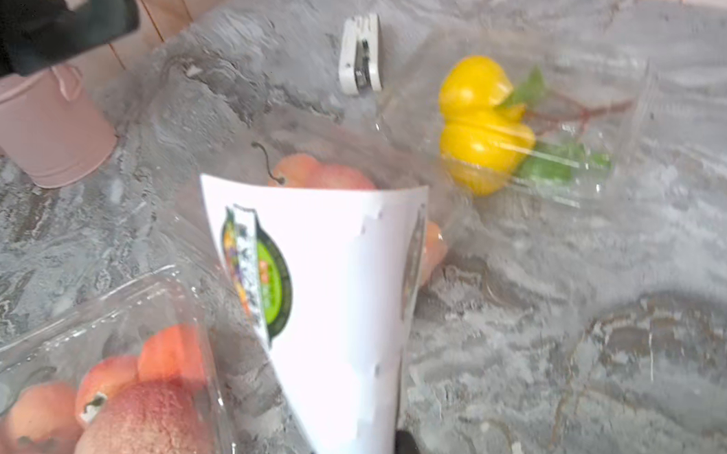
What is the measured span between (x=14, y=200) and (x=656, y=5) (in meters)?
0.674

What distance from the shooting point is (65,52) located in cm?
14.3

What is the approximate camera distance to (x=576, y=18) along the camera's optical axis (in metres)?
0.460

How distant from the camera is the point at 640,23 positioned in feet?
1.430

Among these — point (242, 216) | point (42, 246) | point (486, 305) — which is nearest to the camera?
point (242, 216)

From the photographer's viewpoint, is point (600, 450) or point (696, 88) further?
point (696, 88)

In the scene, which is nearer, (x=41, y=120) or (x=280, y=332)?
(x=280, y=332)

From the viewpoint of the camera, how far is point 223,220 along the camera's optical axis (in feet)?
0.307

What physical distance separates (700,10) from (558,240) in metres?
0.300

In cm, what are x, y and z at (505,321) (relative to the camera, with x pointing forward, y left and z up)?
(29.1, -8.8, -5.4)

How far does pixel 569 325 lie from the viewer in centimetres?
28.1

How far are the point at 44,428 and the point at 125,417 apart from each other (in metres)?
0.059

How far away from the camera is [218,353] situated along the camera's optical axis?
0.320 meters

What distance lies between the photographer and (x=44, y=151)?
0.442 m

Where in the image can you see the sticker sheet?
(348, 305)

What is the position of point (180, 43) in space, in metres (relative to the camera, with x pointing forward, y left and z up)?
(0.605, 0.245, 0.229)

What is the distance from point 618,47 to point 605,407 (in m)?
0.320

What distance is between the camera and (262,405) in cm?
29.2
